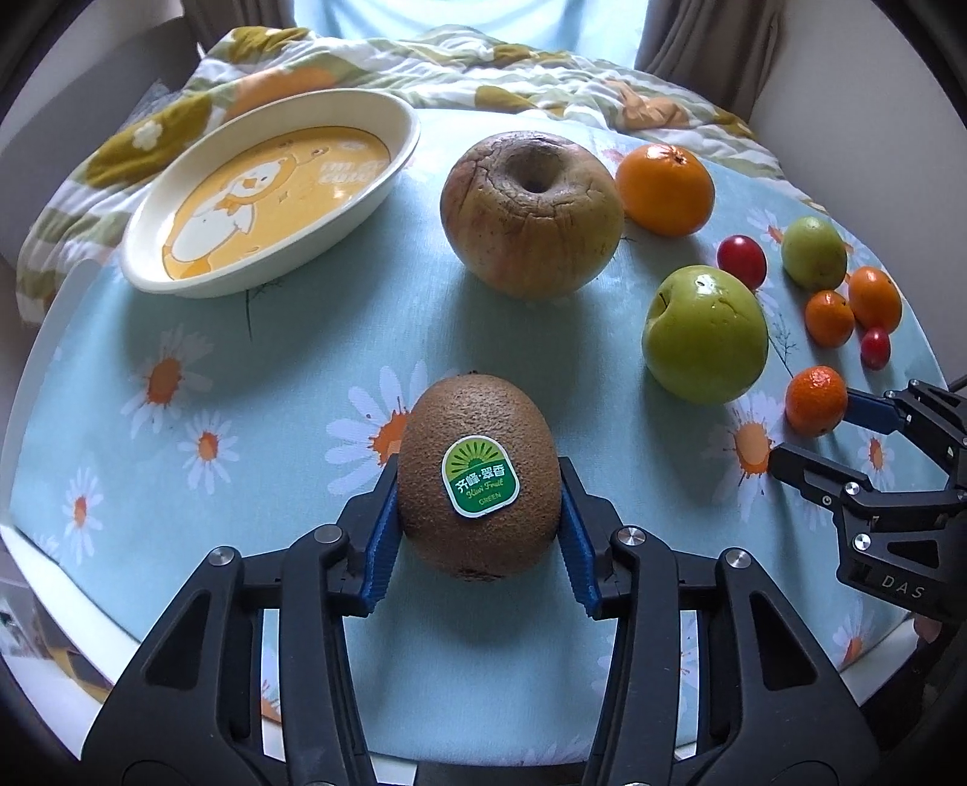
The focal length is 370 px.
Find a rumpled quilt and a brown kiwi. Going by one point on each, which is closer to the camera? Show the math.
Rumpled quilt: at (484, 73), depth ≈ 72.1 cm
Brown kiwi: at (478, 478), depth ≈ 8.9 cm
Compare the depths: 8.9 < 72.1
Answer: brown kiwi
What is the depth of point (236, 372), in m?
0.140
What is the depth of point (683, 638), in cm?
9.7
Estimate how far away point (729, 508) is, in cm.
12.1
